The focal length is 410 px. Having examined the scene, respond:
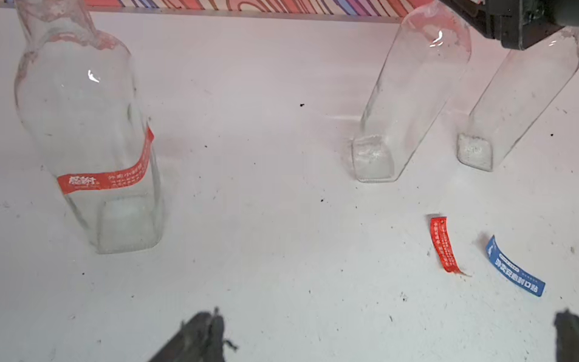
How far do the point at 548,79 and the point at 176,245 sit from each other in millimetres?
388

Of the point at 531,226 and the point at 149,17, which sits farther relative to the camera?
the point at 149,17

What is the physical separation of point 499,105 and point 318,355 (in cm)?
29.9

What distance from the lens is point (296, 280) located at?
41.4cm

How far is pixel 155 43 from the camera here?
53.9 centimetres

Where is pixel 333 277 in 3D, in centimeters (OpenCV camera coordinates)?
(4.6, 8.5, 41.6)

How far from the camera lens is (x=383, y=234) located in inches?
17.33

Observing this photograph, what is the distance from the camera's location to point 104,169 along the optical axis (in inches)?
11.78

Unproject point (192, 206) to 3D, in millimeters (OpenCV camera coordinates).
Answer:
(-90, 19, 443)

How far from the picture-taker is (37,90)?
0.819ft

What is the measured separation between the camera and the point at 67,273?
40.5 cm

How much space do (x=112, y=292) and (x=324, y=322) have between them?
0.178 metres

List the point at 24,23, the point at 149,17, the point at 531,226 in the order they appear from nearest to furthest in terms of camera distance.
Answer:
the point at 24,23
the point at 531,226
the point at 149,17

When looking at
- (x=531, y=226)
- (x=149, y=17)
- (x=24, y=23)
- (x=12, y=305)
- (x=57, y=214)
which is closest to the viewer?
(x=24, y=23)

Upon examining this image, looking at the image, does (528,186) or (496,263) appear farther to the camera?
(528,186)

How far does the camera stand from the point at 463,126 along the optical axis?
525 millimetres

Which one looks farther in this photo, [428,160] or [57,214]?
[428,160]

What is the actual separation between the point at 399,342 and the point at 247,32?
408mm

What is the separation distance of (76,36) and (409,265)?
34.0cm

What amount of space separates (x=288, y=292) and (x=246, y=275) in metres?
0.041

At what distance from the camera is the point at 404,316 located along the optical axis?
40.2 centimetres

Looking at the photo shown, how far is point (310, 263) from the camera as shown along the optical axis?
0.422 meters

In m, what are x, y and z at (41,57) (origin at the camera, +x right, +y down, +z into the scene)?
(-0.125, -0.063, 0.238)
